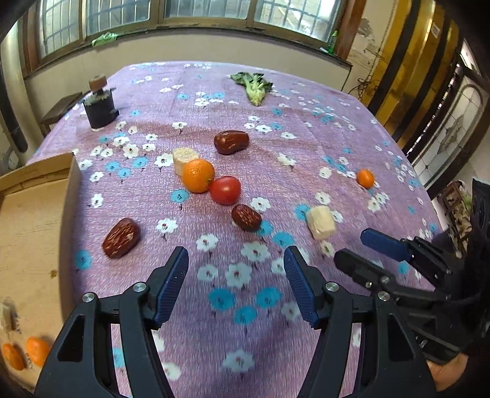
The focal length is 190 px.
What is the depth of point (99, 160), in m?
0.214
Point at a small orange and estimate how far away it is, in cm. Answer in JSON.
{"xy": [365, 178], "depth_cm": 24.8}
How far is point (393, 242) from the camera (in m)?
0.128
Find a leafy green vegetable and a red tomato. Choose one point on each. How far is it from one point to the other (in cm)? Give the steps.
Leafy green vegetable: pixel (254, 84), depth ≈ 36.9 cm
Red tomato: pixel (225, 189), depth ≈ 18.9 cm
Offset across the image ≈ 25.9 cm
Depth offset = 36.9 - 18.9 = 18.0 cm
Total distance = √(offset across the image² + depth offset²) = √(25.9² + 18.0²) = 31.5 cm
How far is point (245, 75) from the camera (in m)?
0.405
